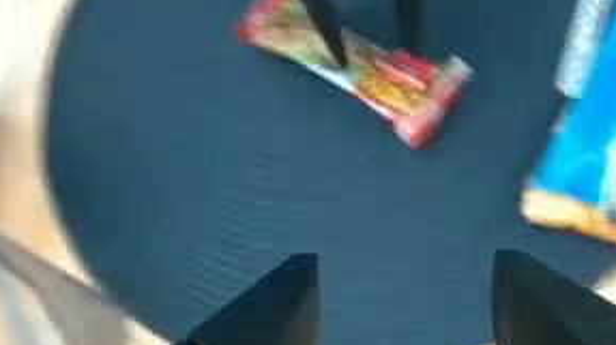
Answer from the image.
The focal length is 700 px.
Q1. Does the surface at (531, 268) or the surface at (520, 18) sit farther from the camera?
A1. The surface at (520, 18)

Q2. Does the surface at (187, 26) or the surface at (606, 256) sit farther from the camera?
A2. The surface at (187, 26)

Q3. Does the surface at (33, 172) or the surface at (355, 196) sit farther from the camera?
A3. The surface at (33, 172)

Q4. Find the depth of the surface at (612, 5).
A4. 30.1 centimetres

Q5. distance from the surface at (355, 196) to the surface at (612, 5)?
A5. 14.3 centimetres

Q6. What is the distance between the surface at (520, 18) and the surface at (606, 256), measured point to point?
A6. 12.0 centimetres

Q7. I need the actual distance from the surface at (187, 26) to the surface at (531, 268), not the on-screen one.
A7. 33.0 centimetres

